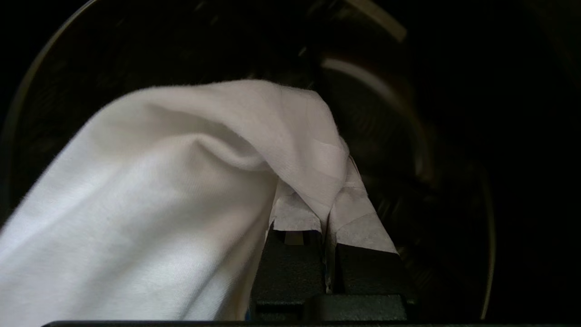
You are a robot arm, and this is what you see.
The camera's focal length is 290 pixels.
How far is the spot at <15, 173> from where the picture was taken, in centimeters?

Its depth is about 25.9 centimeters.

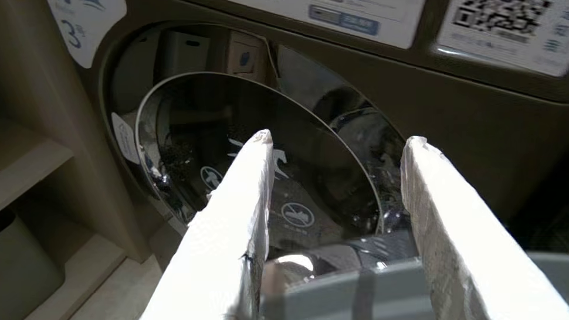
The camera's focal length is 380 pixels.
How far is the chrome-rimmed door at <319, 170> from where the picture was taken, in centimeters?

Its depth is about 47.6 centimeters.

